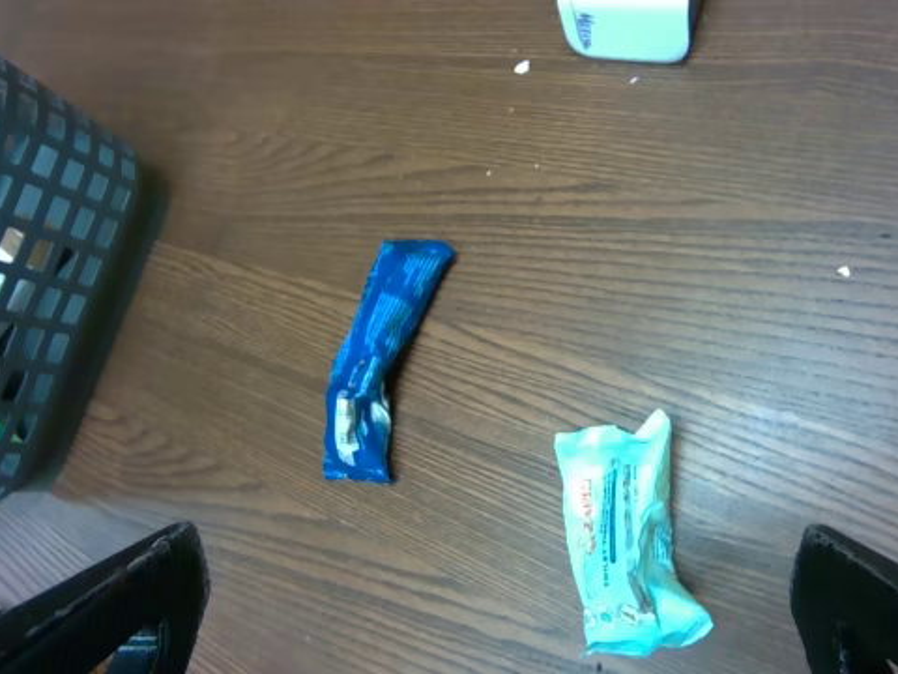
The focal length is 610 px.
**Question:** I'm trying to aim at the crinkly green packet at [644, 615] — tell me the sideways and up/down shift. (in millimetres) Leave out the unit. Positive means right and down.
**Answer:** [74, 184]

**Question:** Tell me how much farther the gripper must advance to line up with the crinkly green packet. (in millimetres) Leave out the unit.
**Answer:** 147

